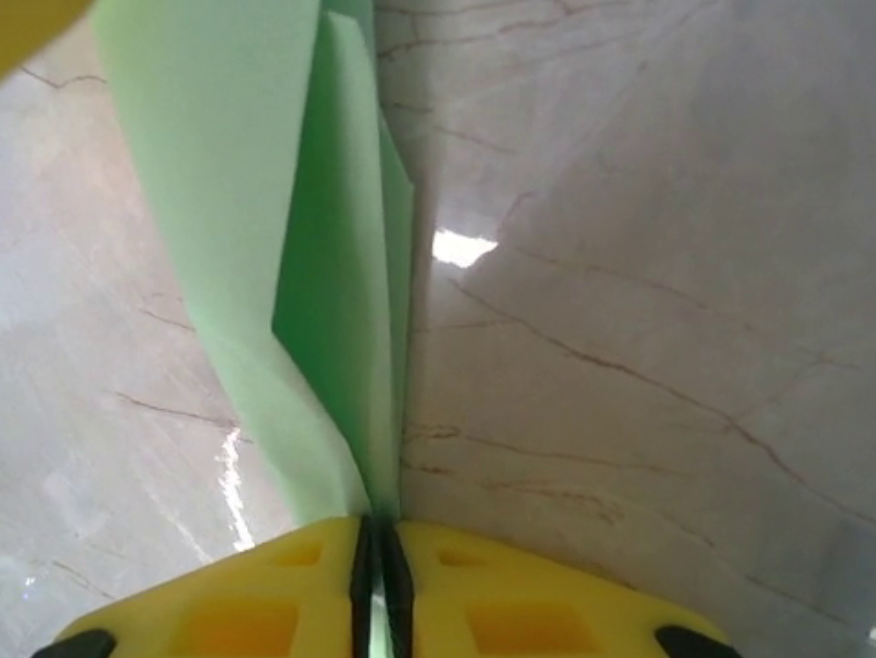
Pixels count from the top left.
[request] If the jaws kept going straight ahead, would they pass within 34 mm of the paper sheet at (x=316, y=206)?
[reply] No
